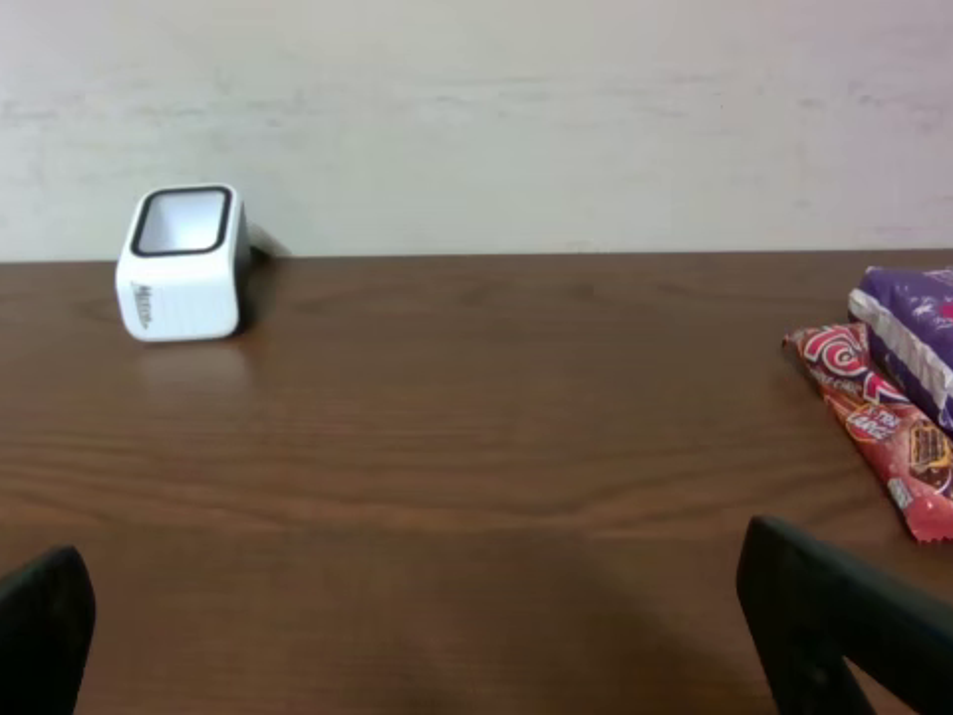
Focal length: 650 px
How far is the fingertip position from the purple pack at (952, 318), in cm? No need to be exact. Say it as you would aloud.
Forty centimetres.
